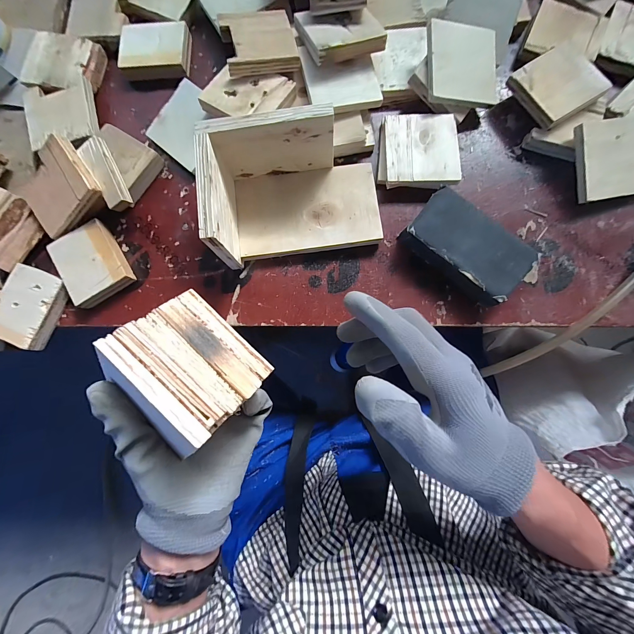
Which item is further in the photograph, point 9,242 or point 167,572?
point 9,242

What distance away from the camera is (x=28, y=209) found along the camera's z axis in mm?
361

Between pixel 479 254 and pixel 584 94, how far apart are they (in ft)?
0.76

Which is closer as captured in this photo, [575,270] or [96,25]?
[575,270]

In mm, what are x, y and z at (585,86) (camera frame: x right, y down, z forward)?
(319, -275, 336)

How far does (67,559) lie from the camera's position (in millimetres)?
902

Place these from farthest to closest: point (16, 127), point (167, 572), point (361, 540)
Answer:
point (16, 127)
point (361, 540)
point (167, 572)

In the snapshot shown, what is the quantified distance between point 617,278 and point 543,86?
249mm

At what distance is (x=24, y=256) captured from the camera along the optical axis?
35.6cm

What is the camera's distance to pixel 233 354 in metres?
0.21

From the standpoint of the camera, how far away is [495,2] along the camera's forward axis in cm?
34.9

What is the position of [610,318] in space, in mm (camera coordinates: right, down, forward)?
(352, 2, 338)

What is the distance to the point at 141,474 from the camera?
210 mm

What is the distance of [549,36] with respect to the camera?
1.186 feet

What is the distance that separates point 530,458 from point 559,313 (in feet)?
0.78

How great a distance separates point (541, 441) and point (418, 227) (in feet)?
1.02

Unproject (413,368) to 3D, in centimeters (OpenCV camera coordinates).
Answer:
(6.3, 3.3, 18.3)

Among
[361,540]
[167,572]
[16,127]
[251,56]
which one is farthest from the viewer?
[16,127]

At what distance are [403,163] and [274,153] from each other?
0.516 ft

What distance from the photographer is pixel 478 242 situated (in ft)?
1.05

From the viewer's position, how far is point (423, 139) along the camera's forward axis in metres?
0.35

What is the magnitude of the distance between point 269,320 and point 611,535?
34.7 cm

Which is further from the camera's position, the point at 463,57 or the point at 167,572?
the point at 463,57
